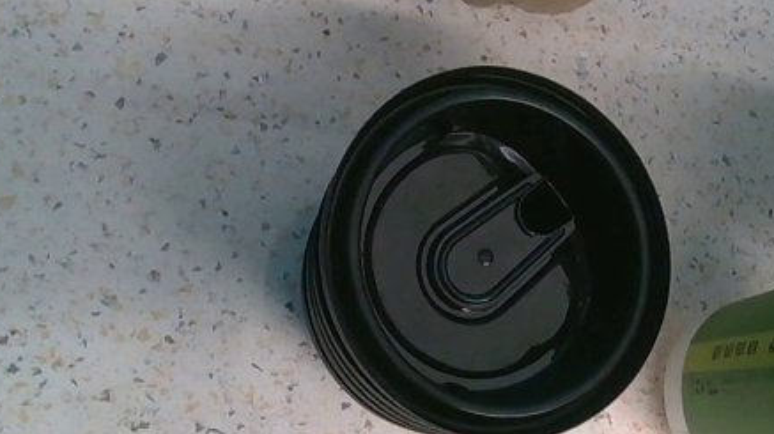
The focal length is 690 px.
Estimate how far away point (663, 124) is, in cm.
27.1
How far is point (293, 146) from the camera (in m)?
0.224
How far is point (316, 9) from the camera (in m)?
0.232
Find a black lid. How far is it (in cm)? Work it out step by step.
Pixel: (489, 250)
Opposite edges: (314, 229), (669, 277)
Apparent span = sqrt((669 - 314)^2 + (277 - 229)^2) = 358 px
Physical span ≈ 9.0 cm
Depth = focal length * physical span / apparent span = 690 * 9.0 / 358 = 17.3 cm
